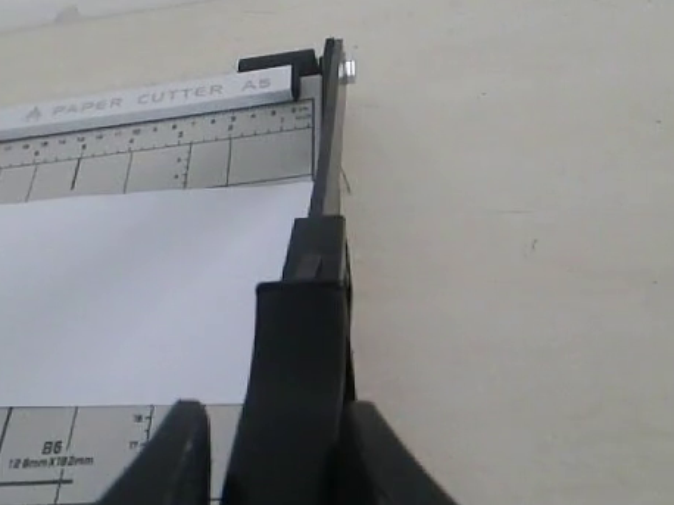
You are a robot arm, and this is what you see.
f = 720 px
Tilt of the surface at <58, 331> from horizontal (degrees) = 1
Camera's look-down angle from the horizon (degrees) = 52
